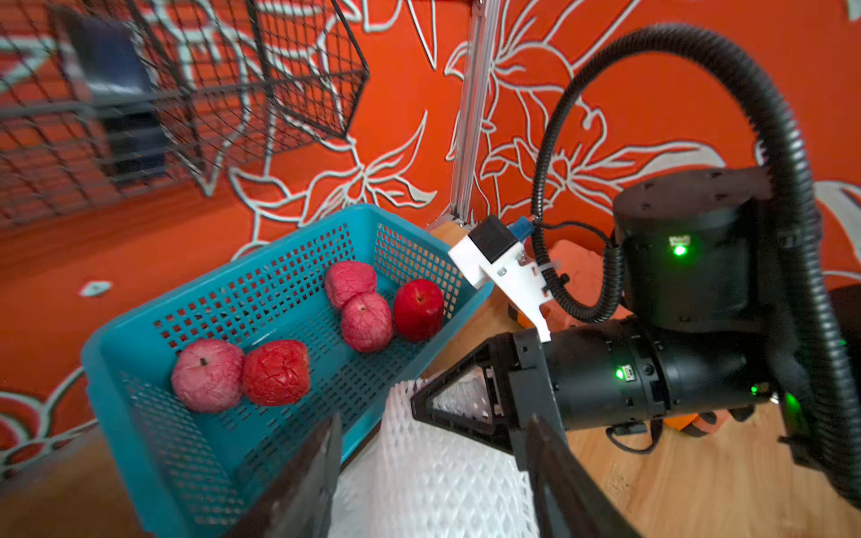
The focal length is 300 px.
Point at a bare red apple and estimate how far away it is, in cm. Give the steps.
Location: (419, 301)
Edges: (393, 310), (444, 310)
Size in the image = 444 - 393 = 51 px
Physical size: about 6.7 cm
Depth = focal length * physical size / size in the image = 300 * 6.7 / 51 = 39.4 cm
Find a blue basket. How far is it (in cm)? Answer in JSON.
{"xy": [198, 466], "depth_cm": 25.9}
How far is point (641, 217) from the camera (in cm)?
13.8
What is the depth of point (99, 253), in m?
0.283
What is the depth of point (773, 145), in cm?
9.6
